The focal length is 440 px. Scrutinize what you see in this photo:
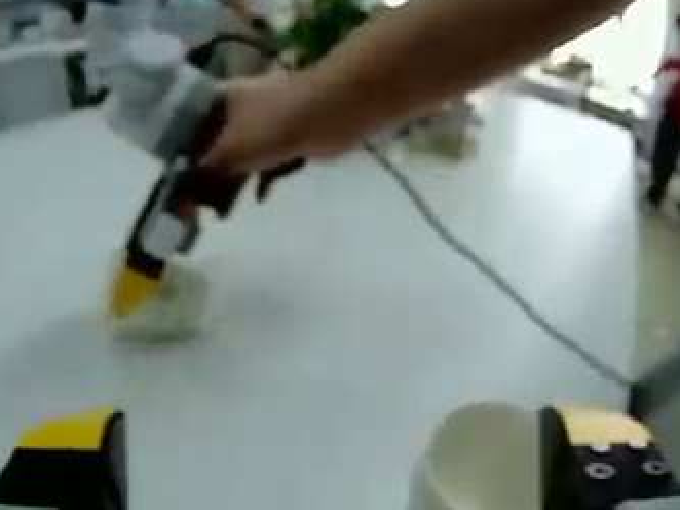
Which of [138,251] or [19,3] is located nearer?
[138,251]

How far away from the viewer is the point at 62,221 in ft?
1.593

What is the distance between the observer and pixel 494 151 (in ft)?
3.098

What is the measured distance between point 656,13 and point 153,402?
5383mm

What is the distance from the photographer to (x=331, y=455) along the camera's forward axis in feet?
0.929

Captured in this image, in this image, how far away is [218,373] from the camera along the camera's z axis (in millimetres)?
333

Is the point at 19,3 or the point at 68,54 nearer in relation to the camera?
the point at 68,54

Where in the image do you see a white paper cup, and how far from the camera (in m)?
(481, 480), 0.174 m

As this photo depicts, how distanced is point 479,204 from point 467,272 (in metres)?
0.211

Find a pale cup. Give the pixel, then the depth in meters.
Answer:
[163, 315], 0.336 meters

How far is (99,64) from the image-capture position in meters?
2.283

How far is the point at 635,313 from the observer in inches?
17.96

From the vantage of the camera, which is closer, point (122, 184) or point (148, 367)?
point (148, 367)

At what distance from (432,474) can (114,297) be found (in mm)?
263

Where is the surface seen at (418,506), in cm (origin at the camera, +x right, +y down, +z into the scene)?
(3.5, 11.1, 16.8)

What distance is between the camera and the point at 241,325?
1.256 ft

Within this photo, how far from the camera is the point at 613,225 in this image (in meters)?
0.678

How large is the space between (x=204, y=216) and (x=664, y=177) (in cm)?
362.6

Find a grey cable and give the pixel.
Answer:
(481,270)

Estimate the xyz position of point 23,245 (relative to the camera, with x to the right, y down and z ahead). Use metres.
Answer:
(-0.382, -0.005, 0.429)
